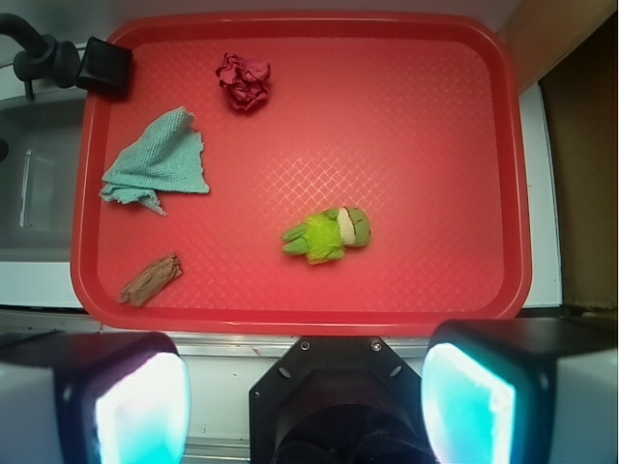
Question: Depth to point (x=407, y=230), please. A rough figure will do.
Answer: About 30 cm.

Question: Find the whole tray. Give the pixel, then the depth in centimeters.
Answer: (x=299, y=314), 29 cm

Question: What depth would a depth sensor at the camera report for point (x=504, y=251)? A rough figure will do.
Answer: About 29 cm.

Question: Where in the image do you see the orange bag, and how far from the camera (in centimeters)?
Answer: Not in frame.

